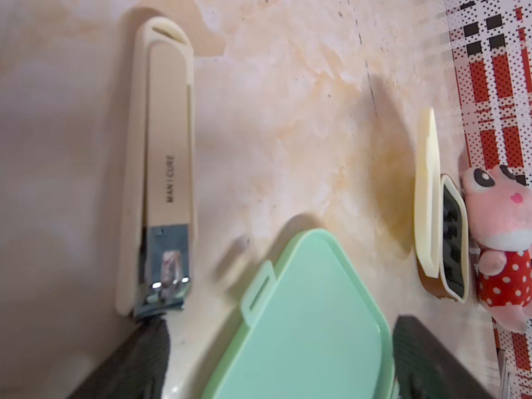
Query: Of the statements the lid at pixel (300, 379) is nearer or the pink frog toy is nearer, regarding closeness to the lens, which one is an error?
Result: the pink frog toy is nearer
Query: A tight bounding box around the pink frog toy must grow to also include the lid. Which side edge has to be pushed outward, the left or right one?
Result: left
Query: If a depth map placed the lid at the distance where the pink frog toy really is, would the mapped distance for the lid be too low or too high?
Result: too high
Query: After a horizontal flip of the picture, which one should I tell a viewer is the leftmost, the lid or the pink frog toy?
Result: the pink frog toy
